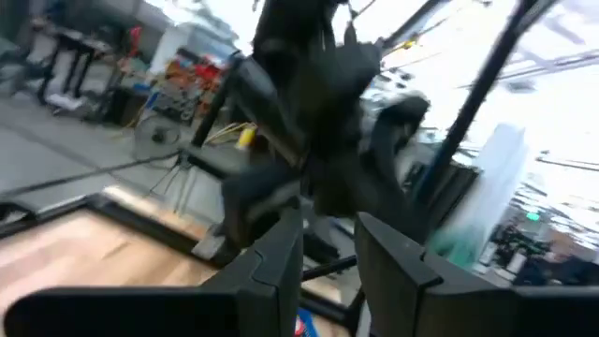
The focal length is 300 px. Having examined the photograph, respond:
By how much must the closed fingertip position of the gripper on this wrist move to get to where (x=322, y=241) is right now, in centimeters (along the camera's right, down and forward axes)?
(6.5, 23.9, 101.5)

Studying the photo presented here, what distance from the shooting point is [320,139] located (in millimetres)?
210

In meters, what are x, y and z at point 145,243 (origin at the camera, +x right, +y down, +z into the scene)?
(-0.405, 0.188, 0.780)

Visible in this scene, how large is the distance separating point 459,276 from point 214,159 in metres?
1.265

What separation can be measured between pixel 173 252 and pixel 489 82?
2.900 feet

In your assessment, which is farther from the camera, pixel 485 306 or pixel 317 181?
pixel 317 181

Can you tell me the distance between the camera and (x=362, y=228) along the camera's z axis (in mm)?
93

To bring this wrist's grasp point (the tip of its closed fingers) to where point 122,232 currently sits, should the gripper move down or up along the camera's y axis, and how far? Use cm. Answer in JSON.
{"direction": "down", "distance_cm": 14.0}

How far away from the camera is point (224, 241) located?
0.925m

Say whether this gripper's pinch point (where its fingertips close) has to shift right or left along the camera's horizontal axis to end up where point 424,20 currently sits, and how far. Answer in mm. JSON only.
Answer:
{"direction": "right", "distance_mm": 873}

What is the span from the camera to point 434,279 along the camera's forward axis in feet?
0.198

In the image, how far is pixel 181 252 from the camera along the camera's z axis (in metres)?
0.819

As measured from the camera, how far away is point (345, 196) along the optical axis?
0.716ft

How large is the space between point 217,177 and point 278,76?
3.479 feet

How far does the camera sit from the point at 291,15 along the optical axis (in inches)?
8.05

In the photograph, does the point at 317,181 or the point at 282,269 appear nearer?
the point at 282,269

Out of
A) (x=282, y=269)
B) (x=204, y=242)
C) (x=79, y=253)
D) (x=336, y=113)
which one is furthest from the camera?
(x=204, y=242)

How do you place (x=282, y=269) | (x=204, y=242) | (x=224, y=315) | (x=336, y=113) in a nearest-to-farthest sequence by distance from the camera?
(x=224, y=315) < (x=282, y=269) < (x=336, y=113) < (x=204, y=242)

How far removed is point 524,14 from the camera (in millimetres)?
645

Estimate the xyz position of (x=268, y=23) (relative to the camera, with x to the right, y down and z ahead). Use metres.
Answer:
(-0.024, -0.102, 0.209)

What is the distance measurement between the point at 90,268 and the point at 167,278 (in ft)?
0.505

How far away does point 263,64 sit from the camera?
22.2 cm

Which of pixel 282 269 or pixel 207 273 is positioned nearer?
pixel 282 269

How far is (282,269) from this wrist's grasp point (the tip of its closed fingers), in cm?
4.6

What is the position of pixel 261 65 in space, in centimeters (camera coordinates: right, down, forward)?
(-3.0, -7.8, 22.3)

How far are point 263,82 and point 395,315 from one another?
0.625 feet
